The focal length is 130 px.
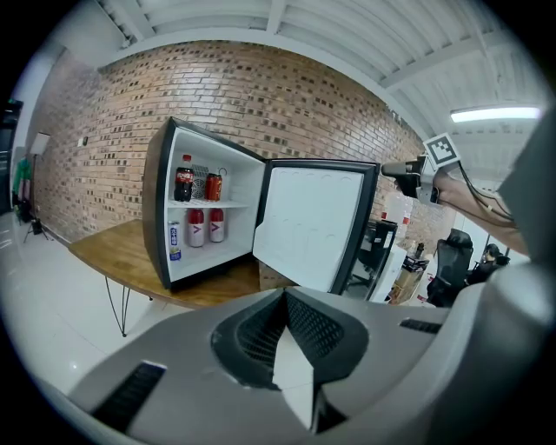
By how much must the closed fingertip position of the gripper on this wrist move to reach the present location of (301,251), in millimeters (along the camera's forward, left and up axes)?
(336, -63, -63)

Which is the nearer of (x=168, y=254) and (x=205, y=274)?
(x=168, y=254)

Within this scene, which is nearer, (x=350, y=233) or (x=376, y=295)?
(x=350, y=233)

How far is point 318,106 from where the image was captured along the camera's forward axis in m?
0.901

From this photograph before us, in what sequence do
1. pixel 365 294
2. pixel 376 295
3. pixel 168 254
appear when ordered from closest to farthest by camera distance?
pixel 168 254, pixel 365 294, pixel 376 295

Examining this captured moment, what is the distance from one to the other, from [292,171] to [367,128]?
4.155ft

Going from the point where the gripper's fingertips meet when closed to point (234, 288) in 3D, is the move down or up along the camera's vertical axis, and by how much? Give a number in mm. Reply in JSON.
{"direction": "down", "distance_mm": 196}

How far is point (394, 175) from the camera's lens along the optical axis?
244 millimetres

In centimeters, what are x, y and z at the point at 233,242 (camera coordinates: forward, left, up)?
(66.0, 24.8, -12.5)

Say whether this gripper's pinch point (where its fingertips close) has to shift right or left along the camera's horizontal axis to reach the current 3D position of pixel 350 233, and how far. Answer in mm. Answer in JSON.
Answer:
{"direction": "right", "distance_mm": 194}

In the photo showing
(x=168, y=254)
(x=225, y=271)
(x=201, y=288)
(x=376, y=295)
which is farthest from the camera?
(x=376, y=295)

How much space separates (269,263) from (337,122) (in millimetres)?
1262

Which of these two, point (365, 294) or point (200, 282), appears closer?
point (200, 282)

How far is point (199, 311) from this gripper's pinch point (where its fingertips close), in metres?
0.075

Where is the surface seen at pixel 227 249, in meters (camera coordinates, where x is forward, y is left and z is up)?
(0.585, 0.252, -0.145)

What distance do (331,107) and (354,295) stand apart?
1505 millimetres

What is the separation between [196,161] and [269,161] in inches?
12.25

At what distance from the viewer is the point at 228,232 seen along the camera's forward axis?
0.679 m

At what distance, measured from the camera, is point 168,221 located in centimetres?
39.3

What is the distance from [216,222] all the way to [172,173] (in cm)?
29.8

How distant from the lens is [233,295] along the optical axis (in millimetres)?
383

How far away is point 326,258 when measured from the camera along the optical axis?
0.395 m

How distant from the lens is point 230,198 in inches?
26.04

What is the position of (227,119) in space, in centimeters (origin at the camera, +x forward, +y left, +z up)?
(79.6, 39.5, 73.0)

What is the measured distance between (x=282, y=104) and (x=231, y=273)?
119.7 centimetres

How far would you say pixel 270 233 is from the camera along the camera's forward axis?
52.7cm

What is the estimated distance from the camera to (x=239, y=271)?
1.714ft
